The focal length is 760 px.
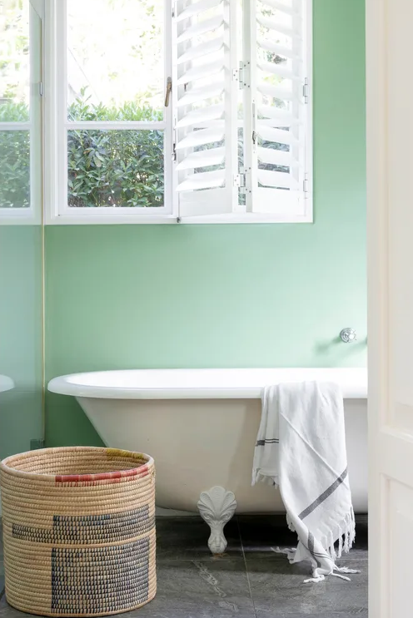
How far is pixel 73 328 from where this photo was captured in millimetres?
3597

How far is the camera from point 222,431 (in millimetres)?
2928

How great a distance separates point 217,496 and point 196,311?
0.97 metres

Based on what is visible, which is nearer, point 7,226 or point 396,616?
point 396,616

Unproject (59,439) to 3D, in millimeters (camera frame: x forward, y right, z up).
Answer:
(3587, -694, -617)

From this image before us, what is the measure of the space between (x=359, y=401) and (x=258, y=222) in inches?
42.6

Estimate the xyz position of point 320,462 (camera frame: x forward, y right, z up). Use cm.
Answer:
(282, 42, -56)

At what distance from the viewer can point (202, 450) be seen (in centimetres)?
295

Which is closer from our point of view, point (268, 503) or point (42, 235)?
point (268, 503)

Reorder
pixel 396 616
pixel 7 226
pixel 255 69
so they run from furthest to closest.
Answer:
1. pixel 255 69
2. pixel 7 226
3. pixel 396 616

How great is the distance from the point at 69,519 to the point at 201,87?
6.40ft

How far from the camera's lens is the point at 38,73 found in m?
3.45

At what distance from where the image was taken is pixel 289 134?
3463 millimetres

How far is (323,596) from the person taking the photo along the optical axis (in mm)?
2601

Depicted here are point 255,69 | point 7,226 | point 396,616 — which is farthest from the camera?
point 255,69

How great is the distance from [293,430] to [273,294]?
3.20 feet

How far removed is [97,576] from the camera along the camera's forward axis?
241 cm

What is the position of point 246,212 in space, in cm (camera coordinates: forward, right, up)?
(331, 17, 42)

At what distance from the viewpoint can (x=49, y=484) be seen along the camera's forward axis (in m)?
2.42

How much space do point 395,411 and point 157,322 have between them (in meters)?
2.19

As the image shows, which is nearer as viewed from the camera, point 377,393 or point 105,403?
point 377,393

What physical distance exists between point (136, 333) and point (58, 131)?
1030 millimetres

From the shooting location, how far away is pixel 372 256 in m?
1.57
